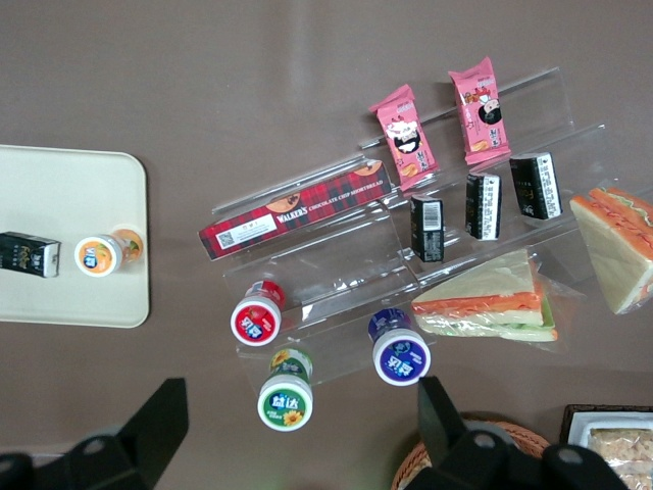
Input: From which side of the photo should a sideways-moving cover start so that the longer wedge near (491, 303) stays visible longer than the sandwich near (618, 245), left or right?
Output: Right.
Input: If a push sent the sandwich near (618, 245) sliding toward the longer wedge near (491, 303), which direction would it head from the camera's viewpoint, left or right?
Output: Left.
